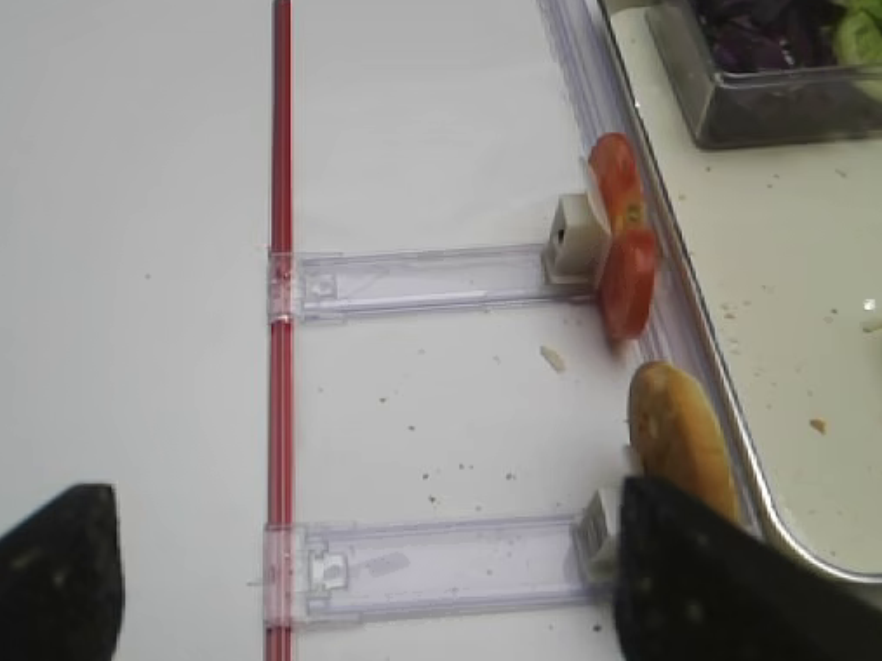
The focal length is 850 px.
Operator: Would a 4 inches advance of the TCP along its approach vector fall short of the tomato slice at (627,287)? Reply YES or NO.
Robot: YES
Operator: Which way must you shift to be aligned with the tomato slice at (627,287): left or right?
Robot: right
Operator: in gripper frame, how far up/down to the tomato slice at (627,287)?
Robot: down by 1.4 inches
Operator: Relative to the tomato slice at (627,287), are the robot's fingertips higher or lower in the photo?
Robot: lower
